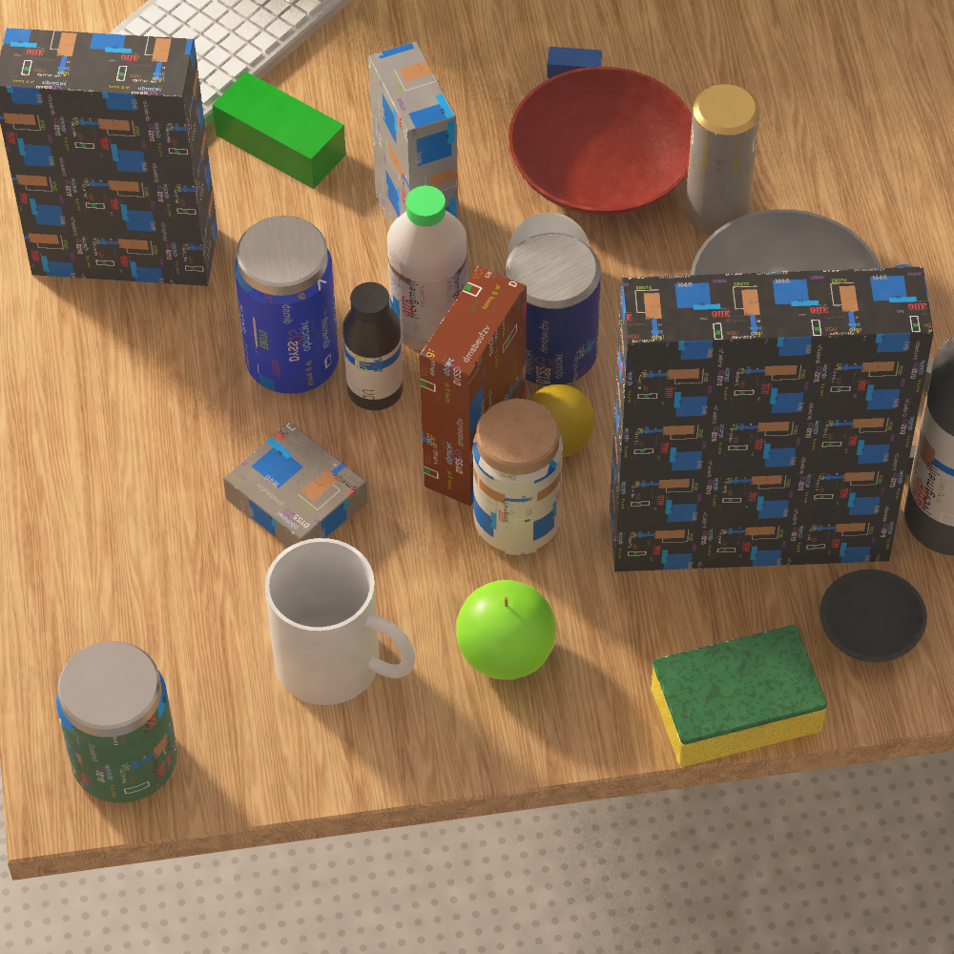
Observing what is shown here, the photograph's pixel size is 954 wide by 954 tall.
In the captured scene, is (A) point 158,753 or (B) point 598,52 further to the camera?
(B) point 598,52

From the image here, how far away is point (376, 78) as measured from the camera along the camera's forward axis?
237.4 centimetres

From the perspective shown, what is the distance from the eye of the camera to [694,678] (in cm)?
220.9

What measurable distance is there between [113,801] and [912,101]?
92.5cm

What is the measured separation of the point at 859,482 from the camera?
222.0cm

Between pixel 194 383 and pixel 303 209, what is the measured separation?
196 millimetres

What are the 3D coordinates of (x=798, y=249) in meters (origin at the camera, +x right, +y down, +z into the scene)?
(0.262, -0.186, 2.472)

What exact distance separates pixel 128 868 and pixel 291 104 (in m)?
0.822

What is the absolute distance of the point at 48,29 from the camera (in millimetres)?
2627

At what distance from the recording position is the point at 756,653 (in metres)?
2.220

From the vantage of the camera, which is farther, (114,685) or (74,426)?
(74,426)

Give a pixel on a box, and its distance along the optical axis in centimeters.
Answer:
(410,130), 233.2 centimeters

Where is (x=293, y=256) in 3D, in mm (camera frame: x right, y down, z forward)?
(-140, -168, 2303)

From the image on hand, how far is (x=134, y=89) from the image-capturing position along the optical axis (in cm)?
228.1

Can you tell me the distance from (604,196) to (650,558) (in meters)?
0.368

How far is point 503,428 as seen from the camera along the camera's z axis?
2233 millimetres

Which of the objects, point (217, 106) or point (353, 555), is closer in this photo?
point (353, 555)

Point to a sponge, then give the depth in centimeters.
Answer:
(737, 695), 220.0 centimeters

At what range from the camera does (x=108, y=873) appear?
2.930 meters
